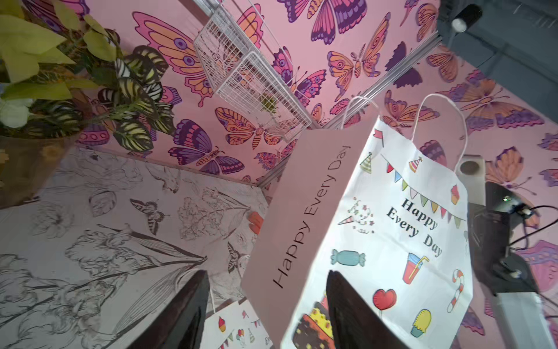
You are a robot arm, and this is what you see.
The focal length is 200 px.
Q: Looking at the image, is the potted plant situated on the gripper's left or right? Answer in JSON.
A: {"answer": "left"}
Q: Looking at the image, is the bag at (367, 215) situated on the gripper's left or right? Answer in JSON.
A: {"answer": "right"}
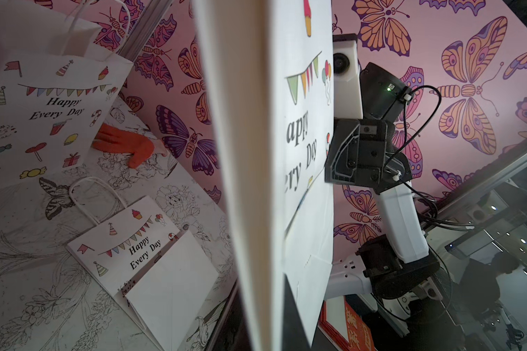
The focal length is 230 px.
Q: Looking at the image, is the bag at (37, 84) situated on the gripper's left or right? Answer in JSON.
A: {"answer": "left"}
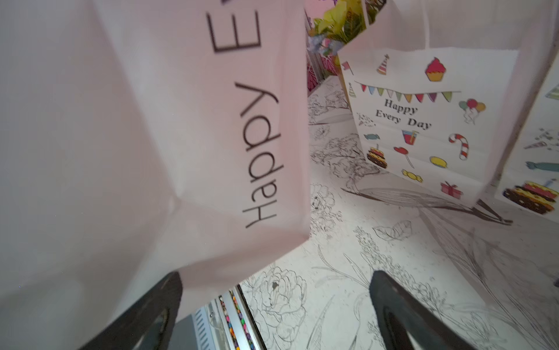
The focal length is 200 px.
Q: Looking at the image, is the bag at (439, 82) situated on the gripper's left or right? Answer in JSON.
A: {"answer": "right"}
